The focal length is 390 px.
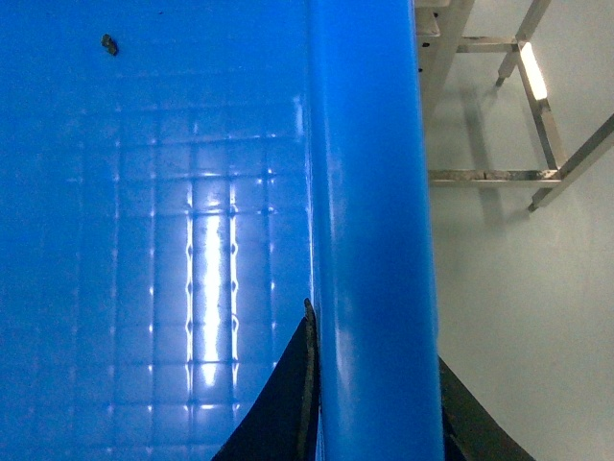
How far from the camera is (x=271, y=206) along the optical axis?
0.701ft

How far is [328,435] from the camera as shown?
0.214 ft

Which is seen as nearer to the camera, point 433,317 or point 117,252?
point 433,317

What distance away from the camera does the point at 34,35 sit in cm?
24.2

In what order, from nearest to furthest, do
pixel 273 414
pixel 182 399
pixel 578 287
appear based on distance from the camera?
pixel 273 414 → pixel 182 399 → pixel 578 287

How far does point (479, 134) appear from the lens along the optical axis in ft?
3.739

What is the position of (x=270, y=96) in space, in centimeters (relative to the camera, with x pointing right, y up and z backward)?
(-2.6, 8.2, -22.2)

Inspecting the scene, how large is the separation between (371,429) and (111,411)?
18.7cm

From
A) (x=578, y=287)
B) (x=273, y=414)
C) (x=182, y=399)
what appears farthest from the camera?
(x=578, y=287)

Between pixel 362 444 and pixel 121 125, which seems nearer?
pixel 362 444

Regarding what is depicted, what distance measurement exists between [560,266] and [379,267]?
1.174 m

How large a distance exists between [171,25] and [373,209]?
23.6cm

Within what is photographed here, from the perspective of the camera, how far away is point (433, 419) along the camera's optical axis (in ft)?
0.198

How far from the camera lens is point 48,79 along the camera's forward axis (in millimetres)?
231

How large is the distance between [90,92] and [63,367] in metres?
0.156

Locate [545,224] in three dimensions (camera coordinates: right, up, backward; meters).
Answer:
(0.654, 0.040, -1.081)

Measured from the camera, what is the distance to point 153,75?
225 mm

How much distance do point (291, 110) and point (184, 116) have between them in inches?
2.45

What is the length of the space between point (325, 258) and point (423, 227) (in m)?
0.017

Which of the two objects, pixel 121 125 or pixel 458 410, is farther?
pixel 121 125

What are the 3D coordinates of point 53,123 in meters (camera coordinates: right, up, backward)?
(-0.153, 0.068, -0.224)

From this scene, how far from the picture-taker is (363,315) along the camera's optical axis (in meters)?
0.063

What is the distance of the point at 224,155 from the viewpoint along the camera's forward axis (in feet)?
0.719
